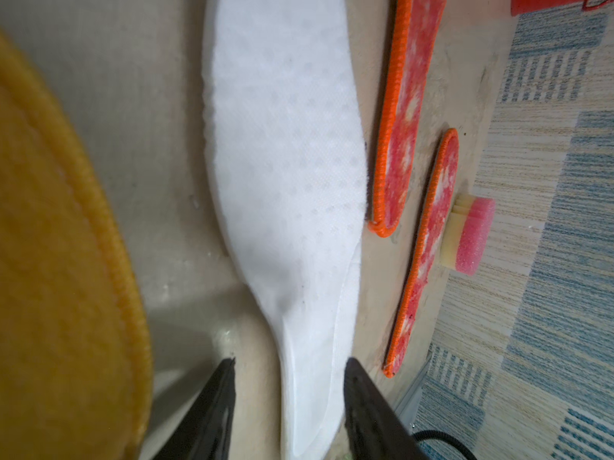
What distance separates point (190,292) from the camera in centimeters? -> 8.0 centimeters
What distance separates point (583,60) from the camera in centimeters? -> 39.7 centimeters
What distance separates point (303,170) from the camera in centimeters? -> 9.3 centimeters
